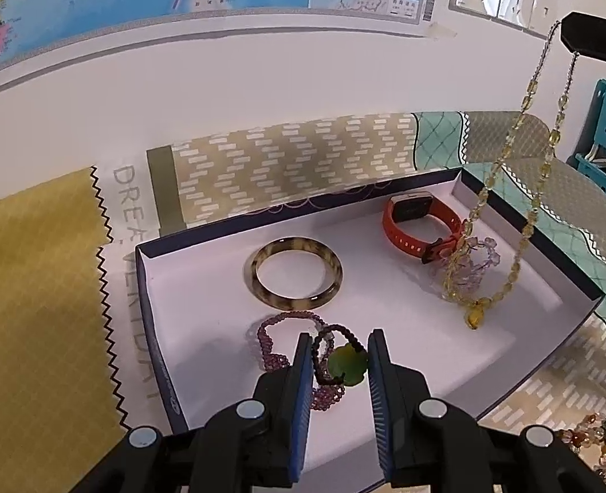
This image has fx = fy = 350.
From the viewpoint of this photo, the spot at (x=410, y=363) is 195 millimeters away.
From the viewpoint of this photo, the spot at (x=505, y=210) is 280 millimeters away.
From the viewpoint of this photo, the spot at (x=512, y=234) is 277 millimeters away.
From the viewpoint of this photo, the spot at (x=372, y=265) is 252 millimeters away.
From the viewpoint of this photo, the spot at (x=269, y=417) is 77 millimeters away.
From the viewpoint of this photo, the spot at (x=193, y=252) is 237 millimeters away.
